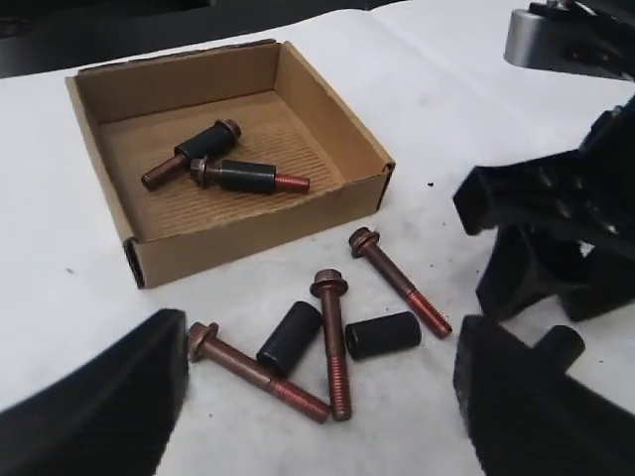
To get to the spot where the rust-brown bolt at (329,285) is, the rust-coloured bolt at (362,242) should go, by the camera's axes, 1.9 cm to the left, 2.1 cm down and 2.0 cm back.
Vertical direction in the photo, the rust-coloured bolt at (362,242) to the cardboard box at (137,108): up.
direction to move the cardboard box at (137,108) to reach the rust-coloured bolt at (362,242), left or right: right
